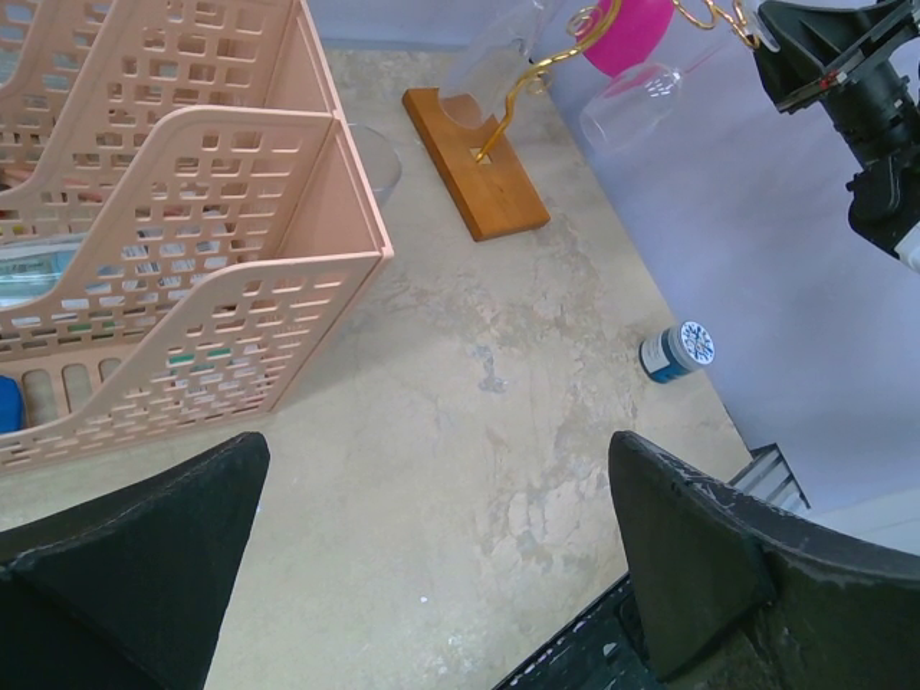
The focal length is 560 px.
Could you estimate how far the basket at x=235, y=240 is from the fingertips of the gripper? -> Approximately 267 mm
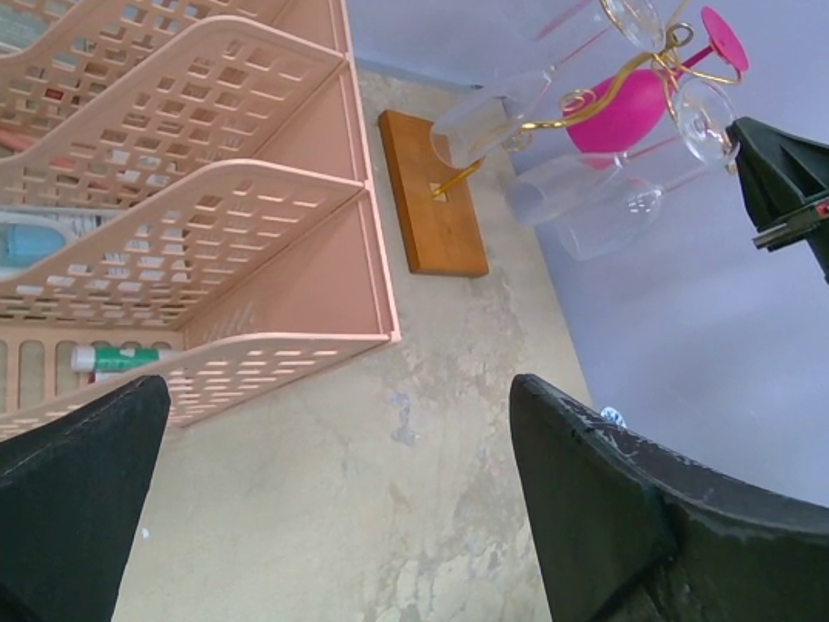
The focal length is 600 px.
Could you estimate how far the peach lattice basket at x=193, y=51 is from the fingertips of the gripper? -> Approximately 231 mm
